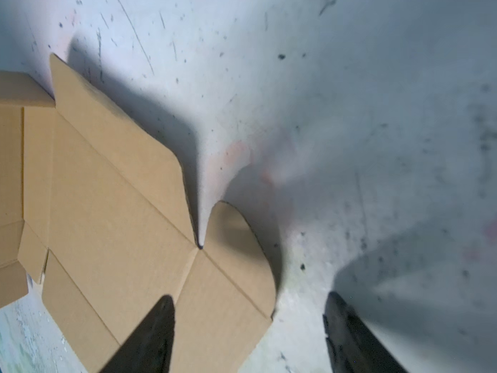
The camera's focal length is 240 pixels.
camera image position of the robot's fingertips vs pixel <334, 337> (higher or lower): Higher
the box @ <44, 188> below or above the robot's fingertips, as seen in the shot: Above
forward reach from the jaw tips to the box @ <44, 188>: 119 mm
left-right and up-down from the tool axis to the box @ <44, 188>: Left 179 mm, down 23 mm
